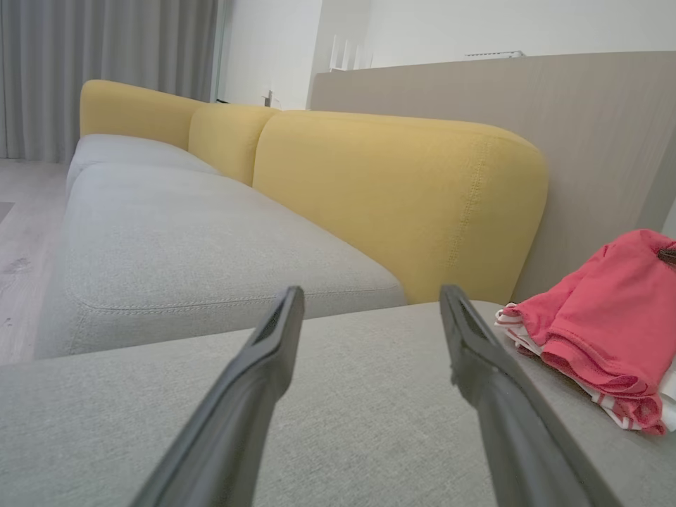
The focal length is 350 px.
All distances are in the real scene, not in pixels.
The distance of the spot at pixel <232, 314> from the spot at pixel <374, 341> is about 8.6 inches.
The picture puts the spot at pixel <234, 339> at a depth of 13.3 inches.
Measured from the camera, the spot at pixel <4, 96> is 100.3 inches away.
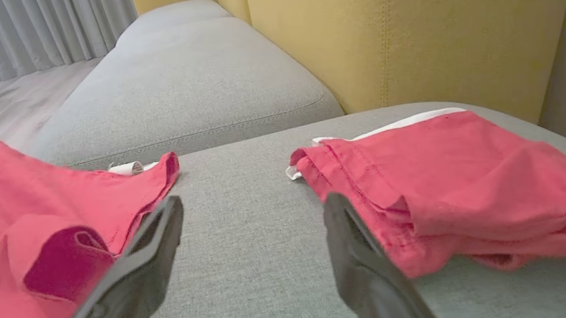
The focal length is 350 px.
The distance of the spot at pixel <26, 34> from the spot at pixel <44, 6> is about 12.2 inches.
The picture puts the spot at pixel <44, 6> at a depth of 116.6 inches.
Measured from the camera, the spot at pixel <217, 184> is 11.9 inches away.
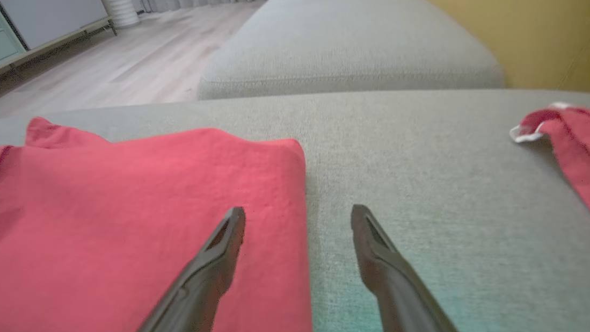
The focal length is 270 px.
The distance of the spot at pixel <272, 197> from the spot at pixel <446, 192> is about 4.3 inches.
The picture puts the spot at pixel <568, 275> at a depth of 4.5 inches.
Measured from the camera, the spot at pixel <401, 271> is 2.9 inches away.
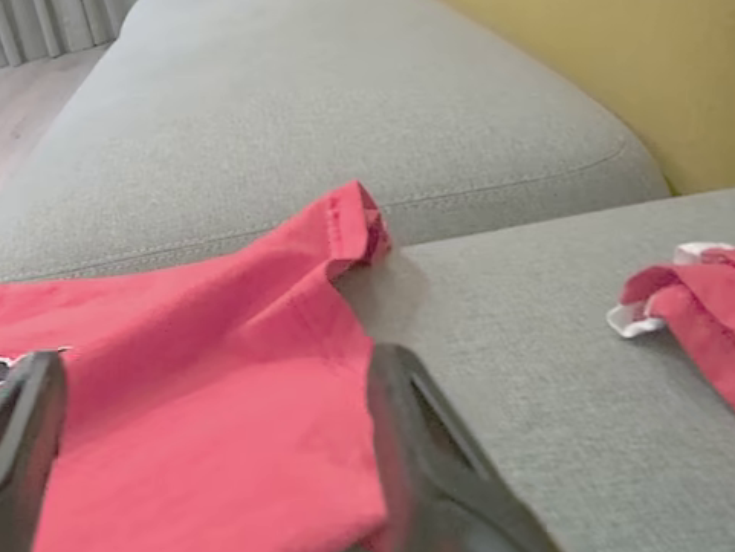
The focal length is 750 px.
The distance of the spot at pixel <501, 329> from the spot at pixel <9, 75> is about 132.8 inches.
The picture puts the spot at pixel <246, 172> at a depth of 22.5 inches.
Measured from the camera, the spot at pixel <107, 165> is 24.3 inches away.
